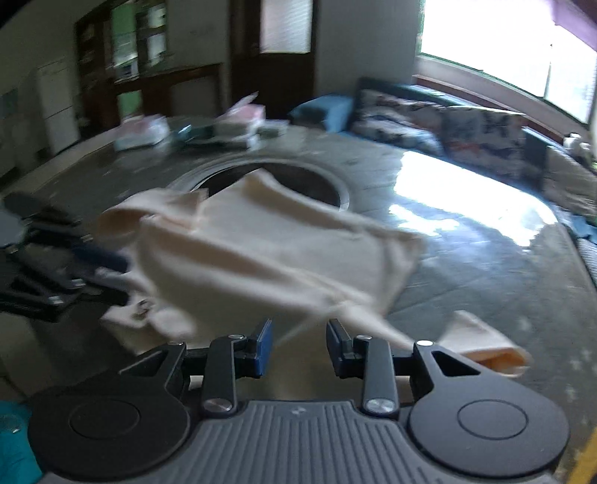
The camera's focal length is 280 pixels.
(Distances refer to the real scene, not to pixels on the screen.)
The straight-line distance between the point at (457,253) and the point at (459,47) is 276.6 cm.
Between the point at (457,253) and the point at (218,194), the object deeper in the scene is the point at (218,194).
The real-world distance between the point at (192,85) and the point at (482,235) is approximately 287.2 cm.
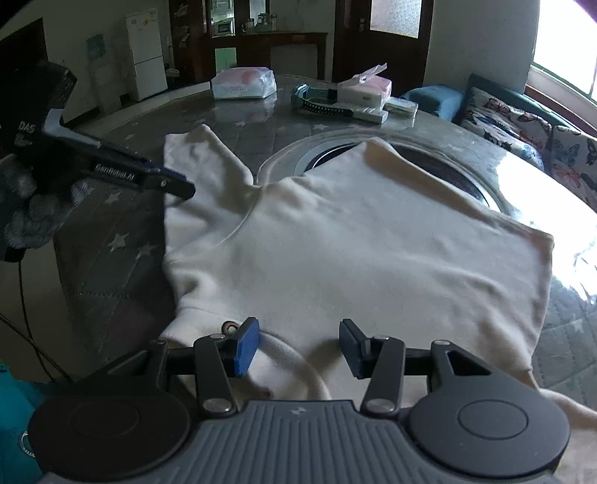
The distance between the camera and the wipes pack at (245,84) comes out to 48.4 cm.
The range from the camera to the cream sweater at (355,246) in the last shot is 22.3 cm.
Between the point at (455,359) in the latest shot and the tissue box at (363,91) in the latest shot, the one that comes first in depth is the point at (455,359) in the latest shot.
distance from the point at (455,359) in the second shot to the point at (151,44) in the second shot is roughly 451.9 cm
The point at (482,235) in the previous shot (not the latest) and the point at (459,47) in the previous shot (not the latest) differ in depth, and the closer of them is the point at (482,235) in the previous shot (not the latest).
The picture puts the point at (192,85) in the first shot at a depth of 221.9 cm.
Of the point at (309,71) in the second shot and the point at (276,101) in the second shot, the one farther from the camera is the point at (309,71) in the second shot.
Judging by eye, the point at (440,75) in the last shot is 151.7 cm from the camera.
